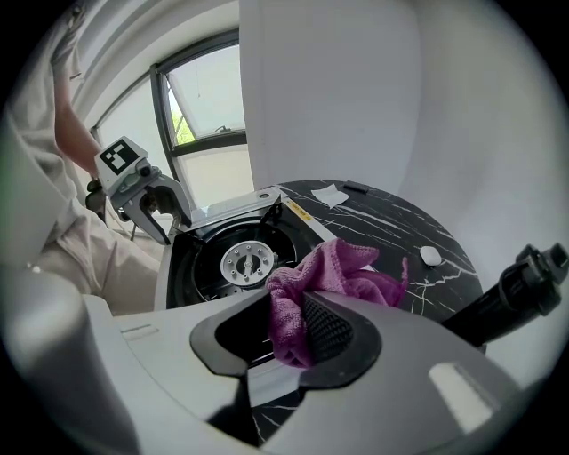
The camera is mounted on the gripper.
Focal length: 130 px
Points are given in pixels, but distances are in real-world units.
Between point (200, 129) and point (384, 141), what's the distance?
Answer: 177 centimeters
Distance of point (356, 292) from the lens?
Answer: 8 centimeters
What's the straight distance from point (230, 292) over to point (270, 322)?
Answer: 9 centimeters
Camera distance of point (384, 141)?
Answer: 59 centimeters
Along the viewing direction, how far away is point (182, 275)?
Answer: 15 centimeters
Point (182, 275) and point (332, 224): distance?
Answer: 34 centimeters
Point (270, 322) and point (230, 292): which one is nearer to the camera?
Answer: point (270, 322)
How much distance separates the camera from point (332, 224)?
Answer: 35 centimeters
